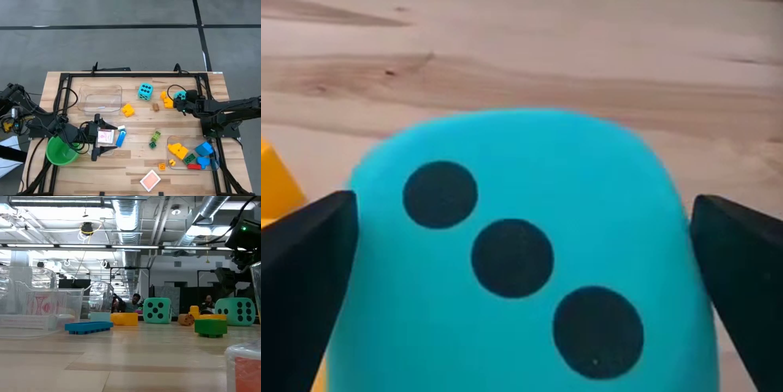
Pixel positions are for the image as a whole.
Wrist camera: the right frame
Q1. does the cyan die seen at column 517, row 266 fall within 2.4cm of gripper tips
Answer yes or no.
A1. yes

